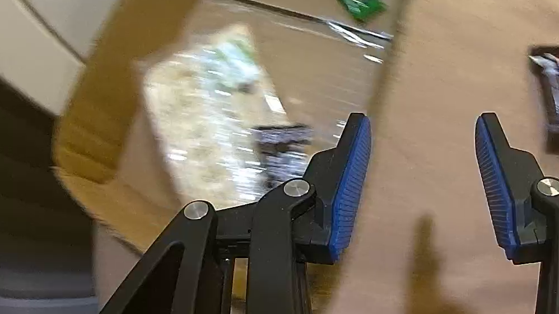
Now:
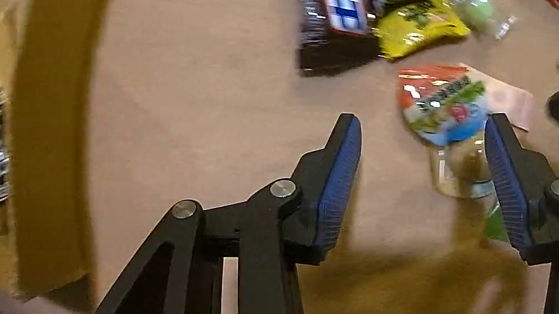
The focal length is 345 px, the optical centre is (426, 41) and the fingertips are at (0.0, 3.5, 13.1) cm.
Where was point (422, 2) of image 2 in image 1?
out of view
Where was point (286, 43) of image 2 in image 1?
[536, 130]
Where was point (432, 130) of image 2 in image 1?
out of view
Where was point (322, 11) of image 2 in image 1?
out of view
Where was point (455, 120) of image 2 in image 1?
out of view
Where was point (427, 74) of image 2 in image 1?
out of view
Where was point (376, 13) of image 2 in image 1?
out of view
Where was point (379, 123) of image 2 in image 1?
out of view
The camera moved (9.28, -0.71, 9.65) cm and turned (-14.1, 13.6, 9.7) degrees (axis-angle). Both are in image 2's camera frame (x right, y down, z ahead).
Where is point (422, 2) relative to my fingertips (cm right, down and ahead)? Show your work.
Match in image 1: out of view, so can't triangulate
Depth: about 17.6 cm
Right of the camera = (x - centre x) * depth / focal length = (422 - 426) * 17.6 / 345 = -0.2 cm
Down from the camera = (y - centre y) * depth / focal length = (2 - 41) * 17.6 / 345 = -2.0 cm
From the fingertips = (right, down, depth) - fingertips = (-0.2, -2.0, 17.6) - (0.0, 3.5, 13.1) = (-0.2, -5.5, 4.5) cm
Between the fingers? no
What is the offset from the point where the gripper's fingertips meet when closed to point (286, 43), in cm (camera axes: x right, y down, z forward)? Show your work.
Match in image 1: (536, 130)
Lens distortion: too large to triangulate
Depth: about 15.5 cm
Right of the camera: about -6.7 cm
Down from the camera: about 0.1 cm
From the fingertips = (right, down, depth) - fingertips = (-6.7, 0.1, 15.5) - (0.0, 3.5, 13.1) = (-6.7, -3.4, 2.4) cm
Between the fingers? no
